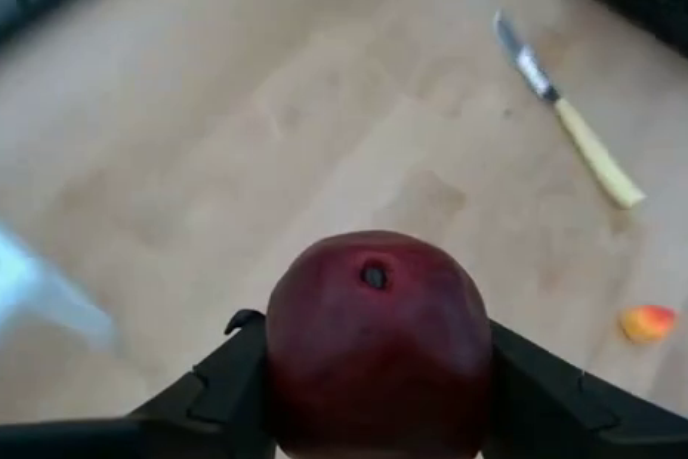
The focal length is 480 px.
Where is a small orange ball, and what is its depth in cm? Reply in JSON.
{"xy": [647, 322], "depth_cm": 34.2}
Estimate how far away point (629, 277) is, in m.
0.37
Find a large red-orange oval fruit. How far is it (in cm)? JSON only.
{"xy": [378, 320], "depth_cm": 7.9}
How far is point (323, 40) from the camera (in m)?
0.41
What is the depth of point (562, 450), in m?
0.07
